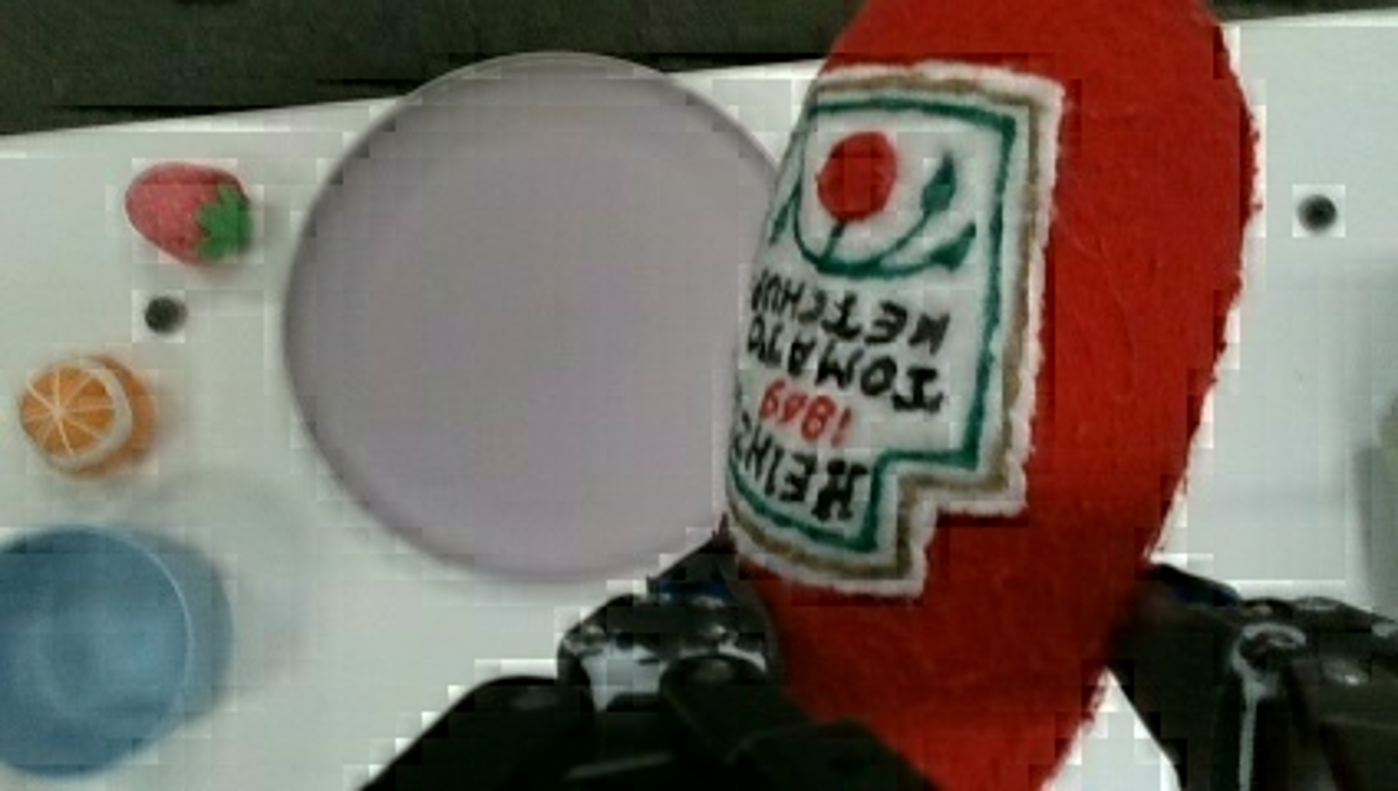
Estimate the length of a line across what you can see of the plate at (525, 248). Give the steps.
Physical size ~ 23.6 cm
Edge pixels: (477, 566), (560, 55)
Apparent size = sqrt((560 - 477)**2 + (566 - 55)**2) = 518 px
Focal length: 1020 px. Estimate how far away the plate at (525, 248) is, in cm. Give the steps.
Depth = focal length * physical size / apparent size = 1020 * 23.6 / 518 = 46.5 cm
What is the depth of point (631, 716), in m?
0.109
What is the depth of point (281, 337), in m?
0.464
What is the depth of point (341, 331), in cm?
46.6
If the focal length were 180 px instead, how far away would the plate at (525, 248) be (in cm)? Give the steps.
Depth = focal length * physical size / apparent size = 180 * 23.6 / 518 = 8.2 cm
